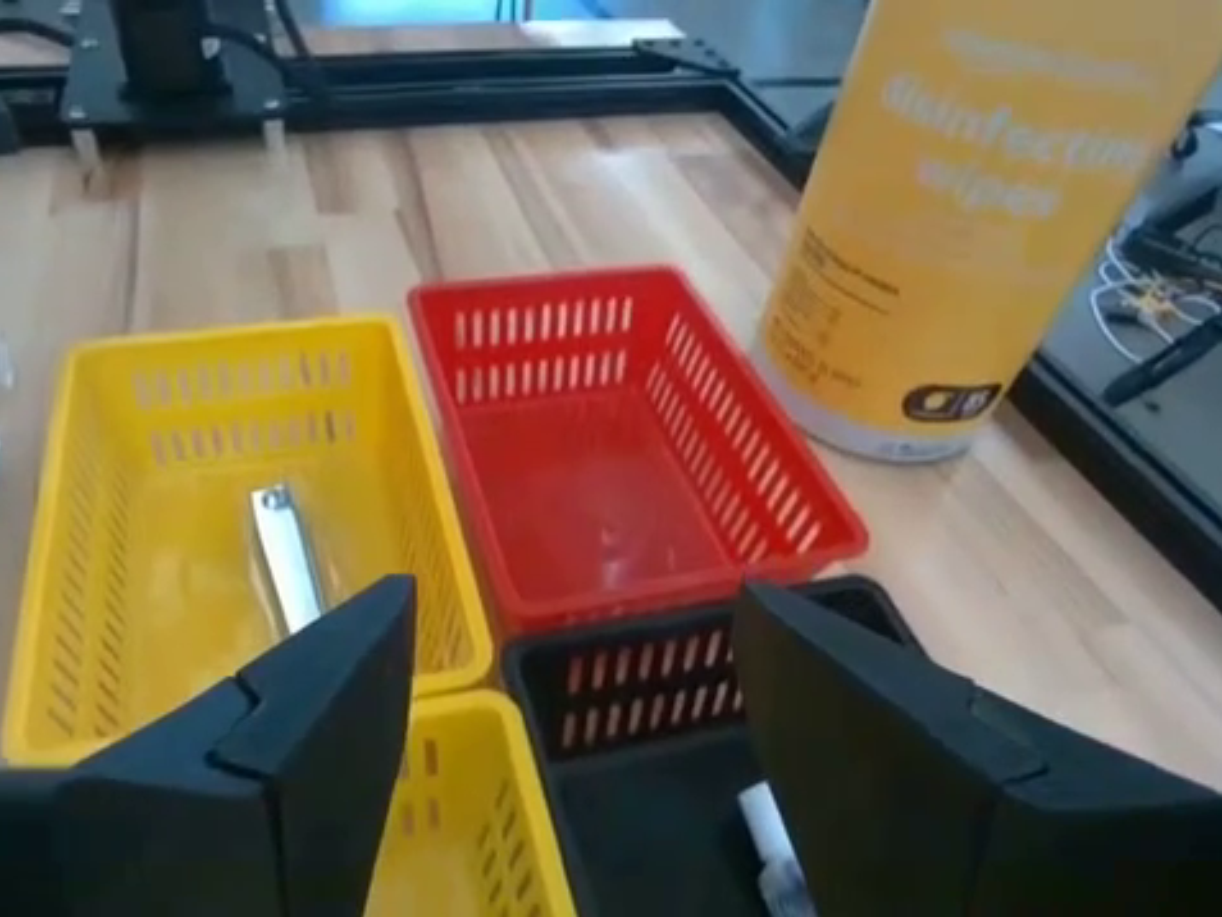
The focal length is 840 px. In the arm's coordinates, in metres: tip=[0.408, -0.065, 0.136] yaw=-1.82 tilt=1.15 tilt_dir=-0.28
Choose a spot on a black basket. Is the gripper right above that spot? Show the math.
Black basket: pixel (675, 680)
Going straight down, the gripper lands at: (536, 869)
Error right in the picture ≈ 0.042 m
Error up in the picture ≈ 0.061 m
Picture right, in the arm's axes = (cos(yaw), sin(yaw)) = (cos(-1.82), sin(-1.82)) = (-0.247, -0.969)
Picture up, in the arm's axes = (-sin(yaw), cos(yaw)) = (0.969, -0.247)
Move = error right × picture right + error up × picture up = 0.042 × (-0.247, -0.969) + 0.061 × (0.969, -0.247) = (0.049, -0.056) m
Goal = tip + move = (0.408, -0.065) + (0.049, -0.056) = (0.457, -0.121) m
Length of the move = √(0.049² + (-0.056)²) = 0.074 m
Lined up (within 0.02 m)? 0.074 ≥ 0.02, so no
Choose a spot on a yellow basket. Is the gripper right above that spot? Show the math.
Yellow basket: pixel (139, 669)
Going straight down, the gripper lands at: (536, 869)
Error right in the picture ≈ -0.119 m
Error up in the picture ≈ 0.076 m
Picture right, in the arm's axes = (cos(yaw), sin(yaw)) = (cos(-1.82), sin(-1.82)) = (-0.247, -0.969)
Picture up, in the arm's axes = (-sin(yaw), cos(yaw)) = (0.969, -0.247)
Move = error right × picture right + error up × picture up = -0.119 × (-0.247, -0.969) + 0.076 × (0.969, -0.247) = (0.103, 0.097) m
Goal = tip + move = (0.408, -0.065) + (0.103, 0.097) = (0.511, 0.032) m
Length of the move = √(0.103² + 0.097²) = 0.141 m
Lined up (within 0.02 m)? 0.141 ≥ 0.02, so no
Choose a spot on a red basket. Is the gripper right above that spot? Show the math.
Red basket: pixel (728, 500)
Going straight down, the gripper lands at: (536, 869)
Error right in the picture ≈ 0.076 m
Error up in the picture ≈ 0.146 m
Picture right, in the arm's axes = (cos(yaw), sin(yaw)) = (cos(-1.82), sin(-1.82)) = (-0.247, -0.969)
Picture up, in the arm's axes = (-sin(yaw), cos(yaw)) = (0.969, -0.247)
Move = error right × picture right + error up × picture up = 0.076 × (-0.247, -0.969) + 0.146 × (0.969, -0.247) = (0.123, -0.110) m
Goal = tip + move = (0.408, -0.065) + (0.123, -0.110) = (0.531, -0.175) m
Length of the move = √(0.123² + (-0.110)²) = 0.165 m
Lined up (within 0.02 m)? 0.165 ≥ 0.02, so no
